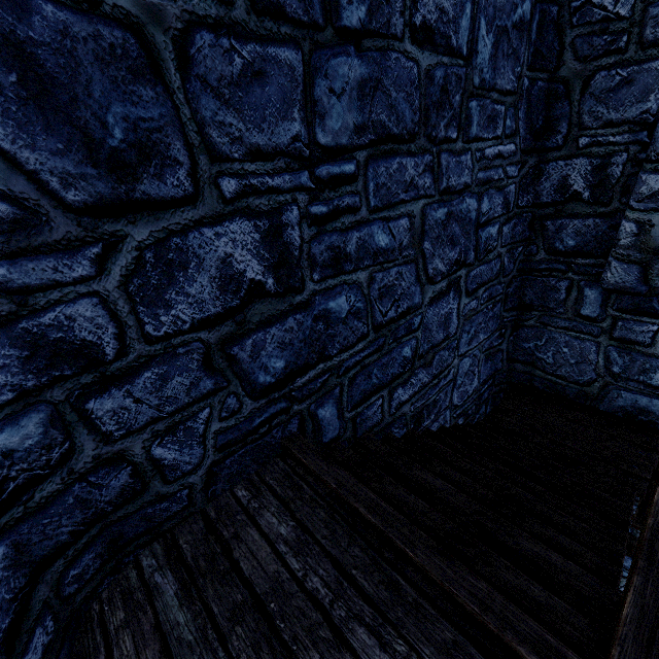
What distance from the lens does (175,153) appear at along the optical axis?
161 cm

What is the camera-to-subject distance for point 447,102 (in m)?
2.89

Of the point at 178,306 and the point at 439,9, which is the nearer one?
the point at 178,306

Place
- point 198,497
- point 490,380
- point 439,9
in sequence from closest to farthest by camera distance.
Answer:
point 198,497 < point 439,9 < point 490,380

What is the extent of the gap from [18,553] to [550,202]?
19.3ft

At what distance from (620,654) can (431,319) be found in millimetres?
2786

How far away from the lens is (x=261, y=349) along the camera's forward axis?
2246 millimetres

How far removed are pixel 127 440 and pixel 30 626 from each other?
817mm

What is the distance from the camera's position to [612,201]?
13.0 feet

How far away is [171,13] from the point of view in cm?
147

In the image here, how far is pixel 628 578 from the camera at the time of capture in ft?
5.16

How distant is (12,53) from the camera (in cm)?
119

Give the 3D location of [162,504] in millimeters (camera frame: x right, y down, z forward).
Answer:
(-1039, 1084, 2047)

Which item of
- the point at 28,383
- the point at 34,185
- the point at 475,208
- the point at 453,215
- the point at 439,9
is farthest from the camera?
the point at 475,208

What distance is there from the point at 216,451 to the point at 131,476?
0.50 m

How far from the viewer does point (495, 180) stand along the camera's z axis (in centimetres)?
384

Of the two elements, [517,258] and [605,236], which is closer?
[605,236]

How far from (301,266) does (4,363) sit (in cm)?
159

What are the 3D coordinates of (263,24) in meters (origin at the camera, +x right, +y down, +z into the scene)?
(-0.35, -1.60, 1.73)

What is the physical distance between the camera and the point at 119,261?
1574 mm

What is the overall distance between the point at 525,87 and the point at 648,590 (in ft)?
15.1

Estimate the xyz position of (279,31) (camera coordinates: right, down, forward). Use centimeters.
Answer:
(-27, -162, 179)

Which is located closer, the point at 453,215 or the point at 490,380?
the point at 453,215
